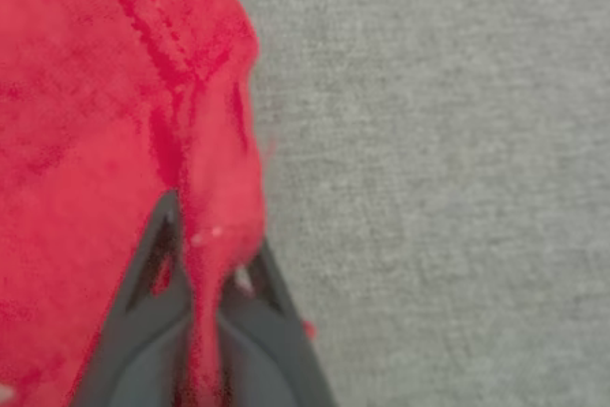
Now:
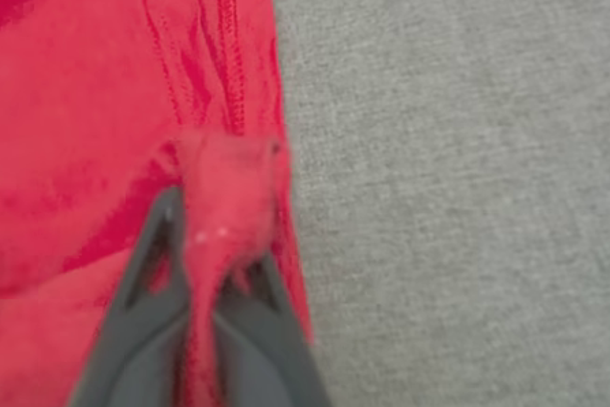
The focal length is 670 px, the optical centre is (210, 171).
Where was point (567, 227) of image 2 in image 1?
[390, 225]
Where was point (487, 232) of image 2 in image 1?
[297, 224]
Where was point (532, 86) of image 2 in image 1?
[372, 47]
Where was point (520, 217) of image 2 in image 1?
[338, 208]
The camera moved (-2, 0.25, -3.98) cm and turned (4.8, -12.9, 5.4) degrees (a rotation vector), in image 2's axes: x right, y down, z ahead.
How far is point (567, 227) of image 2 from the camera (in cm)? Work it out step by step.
Match in image 1: (390, 225)
Lens distortion: small
Corrected for the turn = (390, 225) rotated by (-4.8, 12.9, -5.4) degrees = (576, 263)
Disparity in y = 263 - 227 = 36 px
Pixels from centre = 263 - 171 = 92 px
Depth = (focal length × move down - pixels from centre × move ahead) / disparity = (670 × 0.25 - 92 × (-3.98)) / 36 = (167.5 - (-366.16)) / 36 = 533.66 / 36 = 14.8 cm
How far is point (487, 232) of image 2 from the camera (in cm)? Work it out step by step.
Match in image 1: (297, 224)
Lens distortion: small
Corrected for the turn = (297, 224) rotated by (-4.8, 12.9, -5.4) degrees = (467, 269)
Disparity in y = 269 - 232 = 37 px
Pixels from centre = 269 - 171 = 98 px
Depth = (focal length × move down - pixels from centre × move ahead) / disparity = (670 × 0.25 - 98 × (-3.98)) / 37 = (167.5 - (-390.04)) / 37 = 557.54 / 37 = 15.1 cm
